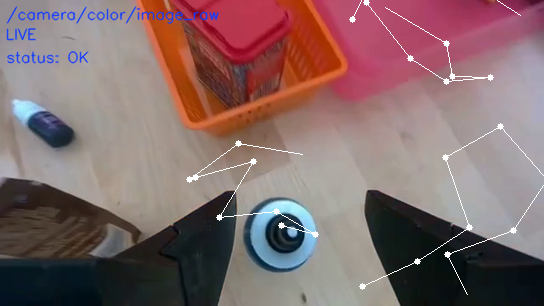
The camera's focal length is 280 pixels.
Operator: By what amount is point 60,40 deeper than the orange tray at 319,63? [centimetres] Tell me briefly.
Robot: Point 60,40 is farther by 3.4cm.
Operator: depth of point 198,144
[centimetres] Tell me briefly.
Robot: 21.7cm or so.
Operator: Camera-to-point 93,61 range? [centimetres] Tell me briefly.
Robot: Somewhere near 23.2cm.
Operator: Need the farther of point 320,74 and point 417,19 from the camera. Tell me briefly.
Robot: Point 417,19 sits farther back.
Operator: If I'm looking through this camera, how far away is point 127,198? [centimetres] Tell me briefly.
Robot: Its depth is about 20.2cm.
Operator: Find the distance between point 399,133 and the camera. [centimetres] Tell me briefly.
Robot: Approximately 23.2cm.
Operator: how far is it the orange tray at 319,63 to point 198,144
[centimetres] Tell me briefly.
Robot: roughly 11.1cm
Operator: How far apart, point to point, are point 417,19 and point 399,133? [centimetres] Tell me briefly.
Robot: ~12.9cm
